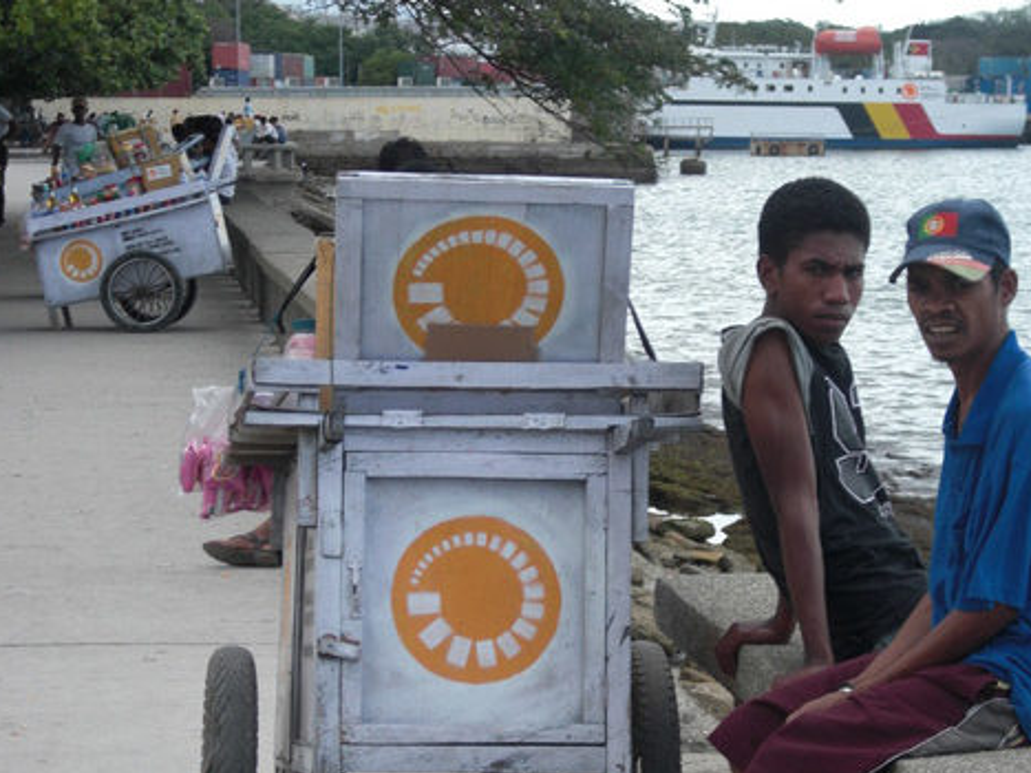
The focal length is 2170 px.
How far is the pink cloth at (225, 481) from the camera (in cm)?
504.3
